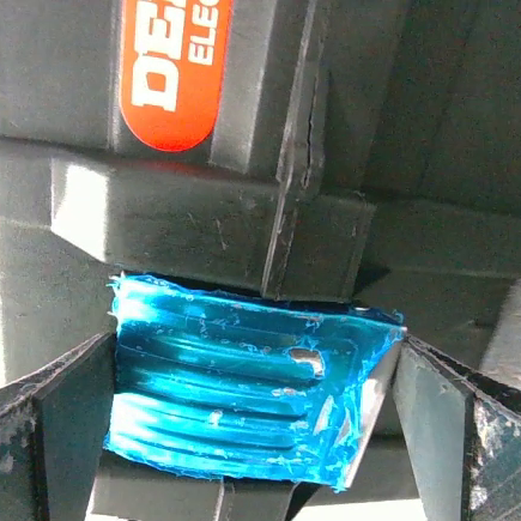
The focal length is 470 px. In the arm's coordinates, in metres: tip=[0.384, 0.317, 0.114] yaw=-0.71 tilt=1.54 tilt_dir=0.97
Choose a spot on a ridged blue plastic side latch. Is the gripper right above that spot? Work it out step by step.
Ridged blue plastic side latch: pixel (236, 386)
Where the gripper would land: (253, 344)
Gap right in the picture ~ -0.002 m
Gap up in the picture ~ -0.014 m
Picture right, in the arm's axes = (cos(yaw), sin(yaw)) = (cos(-0.71), sin(-0.71)) = (0.758, -0.652)
Picture up, in the arm's axes = (-sin(yaw), cos(yaw)) = (0.652, 0.758)
Move = gap right * picture right + gap up * picture up = -0.002 * (0.758, -0.652) + (-0.014) * (0.652, 0.758) = (-0.011, -0.009) m
Target = tip + move = (0.384, 0.317) + (-0.011, -0.009) = (0.373, 0.308) m
Length of the move = sqrt((-0.011)**2 + (-0.009)**2) = 0.014 m
Lined up (within 0.02 m)? 0.014 < 0.02, so yes
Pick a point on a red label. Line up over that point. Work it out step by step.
Red label: pixel (175, 38)
Where the gripper would land: (253, 344)
Gap right in the picture ~ 0.061 m (as if seen from straight overhead; perspective puts the point's pixel left of the landing spot)
Gap up in the picture ~ 0.053 m
Picture right, in the arm's axes = (cos(yaw), sin(yaw)) = (cos(-0.71), sin(-0.71)) = (0.758, -0.652)
Picture up, in the arm's axes = (-sin(yaw), cos(yaw)) = (0.652, 0.758)
Move = gap right * picture right + gap up * picture up = 0.061 * (0.758, -0.652) + 0.053 * (0.652, 0.758) = (0.081, 0.000) m
Target = tip + move = (0.384, 0.317) + (0.081, 0.000) = (0.465, 0.317) m
Length of the move = sqrt(0.081**2 + 0.000**2) = 0.081 m
Lined up to begin with (within 0.02 m)? 0.081 >= 0.02, so no
